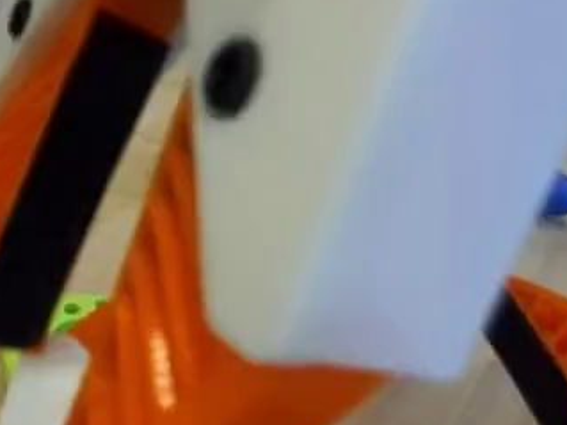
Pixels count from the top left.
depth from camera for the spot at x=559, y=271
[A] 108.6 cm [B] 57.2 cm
[B]
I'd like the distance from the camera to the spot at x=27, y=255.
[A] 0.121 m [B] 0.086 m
[A]
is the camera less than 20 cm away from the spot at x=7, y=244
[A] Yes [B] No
[A]
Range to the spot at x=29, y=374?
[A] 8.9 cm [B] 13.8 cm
[A]
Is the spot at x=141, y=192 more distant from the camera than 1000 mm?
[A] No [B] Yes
[A]
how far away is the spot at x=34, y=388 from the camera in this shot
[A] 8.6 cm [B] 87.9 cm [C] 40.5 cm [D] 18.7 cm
[A]
